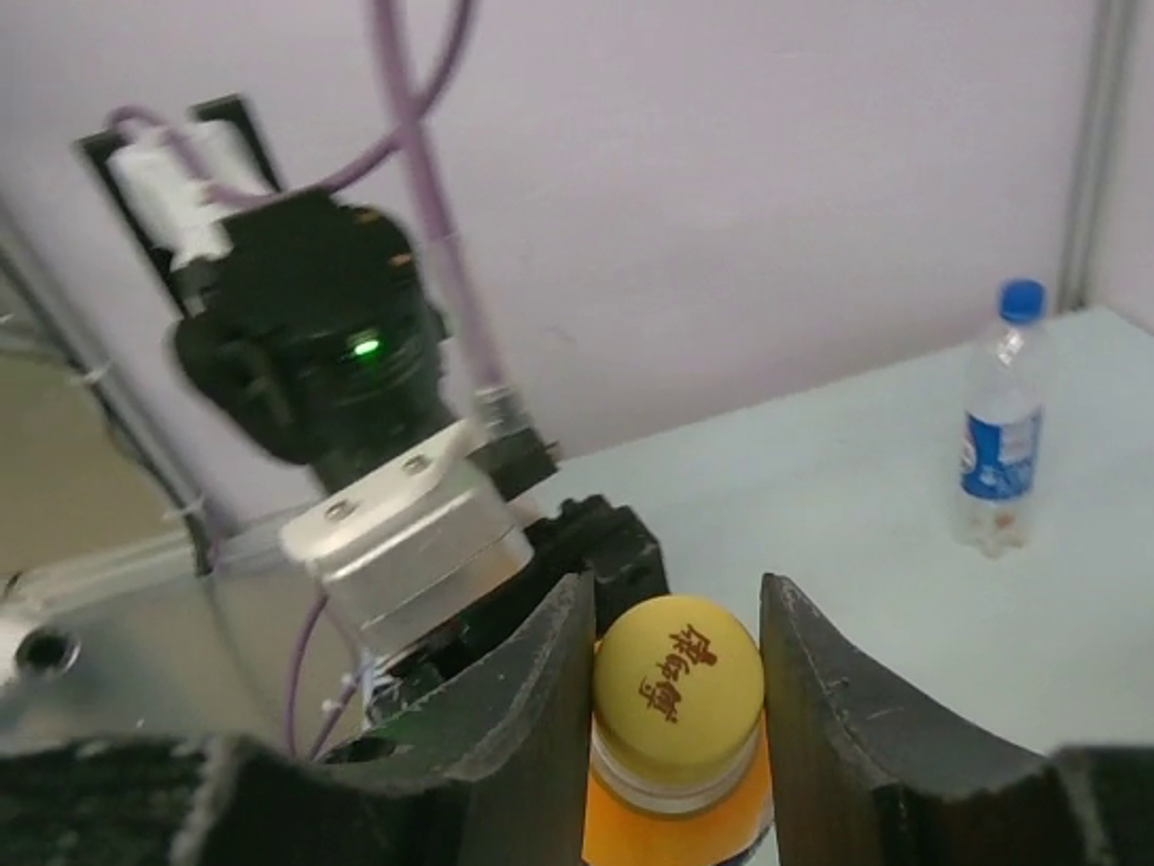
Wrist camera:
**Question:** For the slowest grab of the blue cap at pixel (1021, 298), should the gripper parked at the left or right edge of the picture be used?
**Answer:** Left.

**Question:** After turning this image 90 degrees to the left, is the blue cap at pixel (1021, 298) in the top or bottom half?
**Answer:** Top.

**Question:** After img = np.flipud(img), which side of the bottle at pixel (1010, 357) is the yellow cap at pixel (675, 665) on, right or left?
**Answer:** Left.

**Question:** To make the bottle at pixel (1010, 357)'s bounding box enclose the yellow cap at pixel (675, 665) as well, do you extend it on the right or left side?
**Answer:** Left.

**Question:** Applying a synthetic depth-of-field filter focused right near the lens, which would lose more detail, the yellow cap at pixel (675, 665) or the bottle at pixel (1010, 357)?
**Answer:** The bottle.

